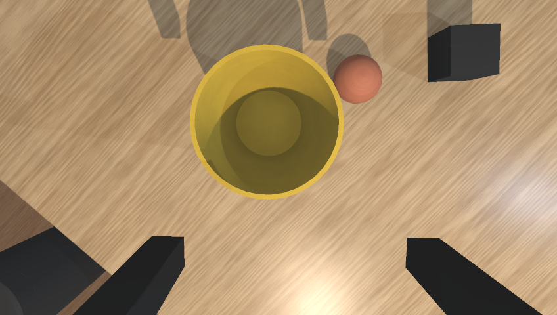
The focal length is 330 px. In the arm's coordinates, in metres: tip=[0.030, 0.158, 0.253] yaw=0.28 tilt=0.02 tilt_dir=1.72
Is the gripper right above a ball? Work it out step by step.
Ball: at (357, 79)
Spot straight below the gripper: (283, 182)
Offset right in the picture ~ 0.056 m
Offset up in the picture ~ 0.089 m
Picture right, in the arm's axes = (cos(yaw), sin(yaw)) = (cos(0.28), sin(0.28)) = (0.961, 0.276)
Picture up, in the arm's axes = (-sin(yaw), cos(yaw)) = (-0.276, 0.961)
Move = offset right * picture right + offset up * picture up = 0.056 * (0.961, 0.276) + 0.089 * (-0.276, 0.961) = (0.029, 0.101) m
Target = tip + move = (0.030, 0.158) + (0.029, 0.101) = (0.059, 0.259) m
Length of the move = sqrt(0.029**2 + 0.101**2) = 0.105 m
Lined up (within 0.02 m)? 0.105 >= 0.02, so no
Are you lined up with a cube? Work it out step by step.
Cube: at (464, 52)
Spot straight below the gripper: (283, 182)
Offset right in the picture ~ 0.138 m
Offset up in the picture ~ 0.110 m
Picture right, in the arm's axes = (cos(yaw), sin(yaw)) = (cos(0.28), sin(0.28)) = (0.961, 0.276)
Picture up, in the arm's axes = (-sin(yaw), cos(yaw)) = (-0.276, 0.961)
Move = offset right * picture right + offset up * picture up = 0.138 * (0.961, 0.276) + 0.110 * (-0.276, 0.961) = (0.102, 0.144) m
Target = tip + move = (0.030, 0.158) + (0.102, 0.144) = (0.132, 0.302) m
Length of the move = sqrt(0.102**2 + 0.144**2) = 0.176 m
Lined up (within 0.02 m)? 0.176 >= 0.02, so no
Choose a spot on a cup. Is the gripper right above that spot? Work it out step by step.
Cup: at (267, 121)
Spot straight below the gripper: (283, 182)
Offset right in the picture ~ -0.015 m
Offset up in the picture ~ 0.055 m
Picture right, in the arm's axes = (cos(yaw), sin(yaw)) = (cos(0.28), sin(0.28)) = (0.961, 0.276)
Picture up, in the arm's axes = (-sin(yaw), cos(yaw)) = (-0.276, 0.961)
Move = offset right * picture right + offset up * picture up = -0.015 * (0.961, 0.276) + 0.055 * (-0.276, 0.961) = (-0.030, 0.049) m
Target = tip + move = (0.030, 0.158) + (-0.030, 0.049) = (0.000, 0.207) m
Length of the move = sqrt((-0.030)**2 + 0.049**2) = 0.057 m
Lined up (within 0.02 m)? 0.057 >= 0.02, so no
